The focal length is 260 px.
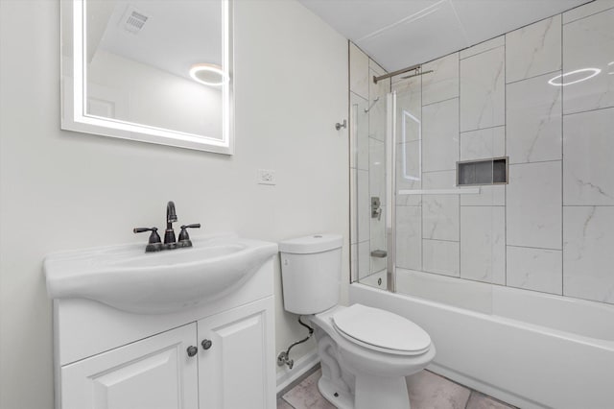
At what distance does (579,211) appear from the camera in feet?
5.67

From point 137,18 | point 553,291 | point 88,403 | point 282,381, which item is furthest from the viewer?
point 553,291

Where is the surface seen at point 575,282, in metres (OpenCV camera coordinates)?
(1.78, 0.52, 1.74)

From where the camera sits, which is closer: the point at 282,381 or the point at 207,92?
the point at 207,92

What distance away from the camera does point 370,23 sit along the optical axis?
188 centimetres

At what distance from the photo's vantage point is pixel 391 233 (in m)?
1.80

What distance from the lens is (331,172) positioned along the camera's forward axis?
1911 mm

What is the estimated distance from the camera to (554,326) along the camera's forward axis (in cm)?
171

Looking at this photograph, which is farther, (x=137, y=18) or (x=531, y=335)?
(x=531, y=335)

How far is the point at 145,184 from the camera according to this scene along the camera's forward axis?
103cm

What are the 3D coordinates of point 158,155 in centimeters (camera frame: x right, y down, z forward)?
(-61, -20, 107)

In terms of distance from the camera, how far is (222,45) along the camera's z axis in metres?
1.28

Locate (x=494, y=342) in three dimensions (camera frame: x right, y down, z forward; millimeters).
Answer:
(1000, 734, 1396)

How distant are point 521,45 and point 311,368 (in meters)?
2.74

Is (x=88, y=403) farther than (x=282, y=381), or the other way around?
(x=282, y=381)

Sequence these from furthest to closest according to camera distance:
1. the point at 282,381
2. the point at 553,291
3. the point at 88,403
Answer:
the point at 553,291 → the point at 282,381 → the point at 88,403

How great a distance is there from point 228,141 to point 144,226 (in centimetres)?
53

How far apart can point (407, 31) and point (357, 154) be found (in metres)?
0.97

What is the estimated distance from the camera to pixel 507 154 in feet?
6.52

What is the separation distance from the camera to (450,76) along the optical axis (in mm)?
2273

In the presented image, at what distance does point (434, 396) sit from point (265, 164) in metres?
1.59

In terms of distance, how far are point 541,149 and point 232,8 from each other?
2190 mm

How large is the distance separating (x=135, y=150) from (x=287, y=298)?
3.47 feet
